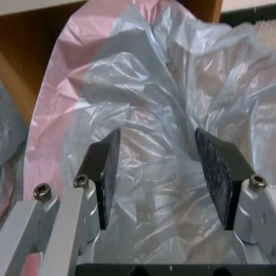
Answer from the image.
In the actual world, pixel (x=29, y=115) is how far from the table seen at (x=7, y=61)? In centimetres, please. 8.6
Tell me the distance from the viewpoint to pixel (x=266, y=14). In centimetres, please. 70.5
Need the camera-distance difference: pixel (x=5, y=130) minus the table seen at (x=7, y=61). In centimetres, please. 9.5
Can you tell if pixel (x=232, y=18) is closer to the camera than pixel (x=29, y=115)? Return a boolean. false
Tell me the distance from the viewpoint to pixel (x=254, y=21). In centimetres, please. 71.5
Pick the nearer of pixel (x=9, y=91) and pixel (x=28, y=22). pixel (x=9, y=91)
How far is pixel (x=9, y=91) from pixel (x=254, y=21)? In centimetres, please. 83.3
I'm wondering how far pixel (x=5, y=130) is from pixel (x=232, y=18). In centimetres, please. 78.7
